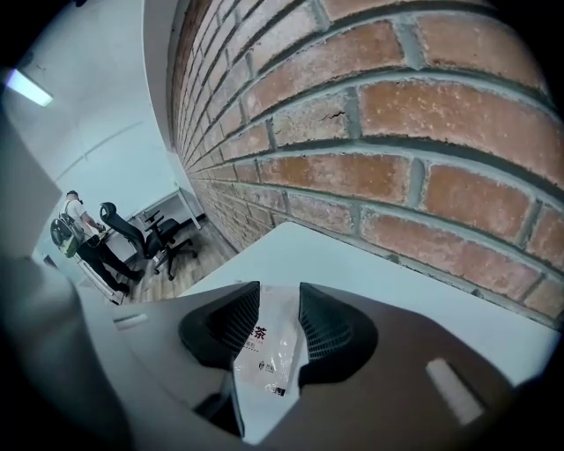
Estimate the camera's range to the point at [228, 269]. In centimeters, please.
18.1 cm.
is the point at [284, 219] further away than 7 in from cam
Yes.
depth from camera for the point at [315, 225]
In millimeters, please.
208 mm.
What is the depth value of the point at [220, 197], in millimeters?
622 mm.
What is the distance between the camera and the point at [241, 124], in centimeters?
21.1 cm.
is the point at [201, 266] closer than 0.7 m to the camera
No.
